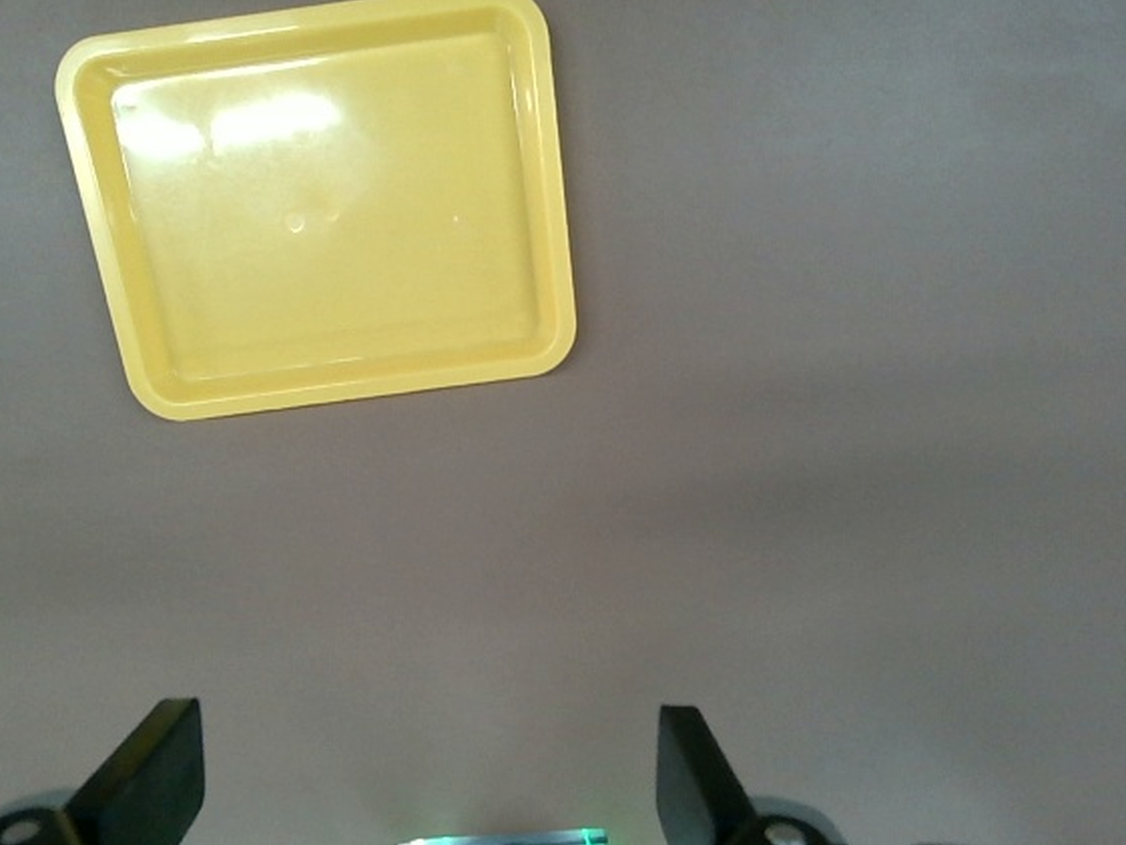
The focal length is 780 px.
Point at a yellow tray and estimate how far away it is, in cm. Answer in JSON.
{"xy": [320, 187], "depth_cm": 56.5}
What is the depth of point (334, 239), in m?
0.575
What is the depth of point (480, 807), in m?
0.709
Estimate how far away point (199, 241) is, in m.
0.574
